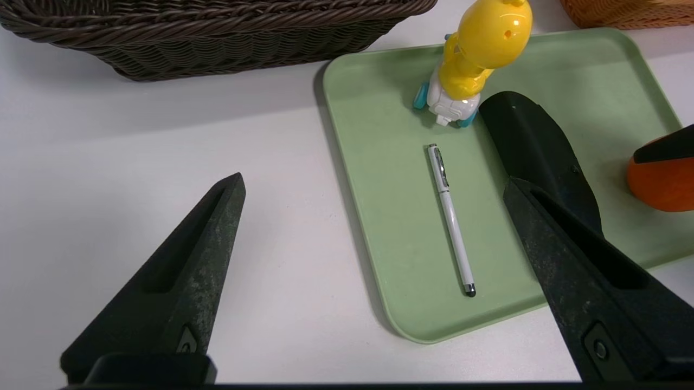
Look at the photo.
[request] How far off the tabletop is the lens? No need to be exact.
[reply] About 29 cm.
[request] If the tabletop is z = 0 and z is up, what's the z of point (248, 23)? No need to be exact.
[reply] About 10 cm.
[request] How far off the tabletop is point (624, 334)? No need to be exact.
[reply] About 22 cm.
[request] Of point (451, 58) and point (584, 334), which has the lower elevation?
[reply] Point (451, 58).
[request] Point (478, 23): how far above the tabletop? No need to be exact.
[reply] About 11 cm.
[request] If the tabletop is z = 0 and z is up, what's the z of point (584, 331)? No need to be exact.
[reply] About 21 cm.
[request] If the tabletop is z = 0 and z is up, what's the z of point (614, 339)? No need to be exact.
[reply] About 22 cm.
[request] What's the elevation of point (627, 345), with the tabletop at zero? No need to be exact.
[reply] About 22 cm.
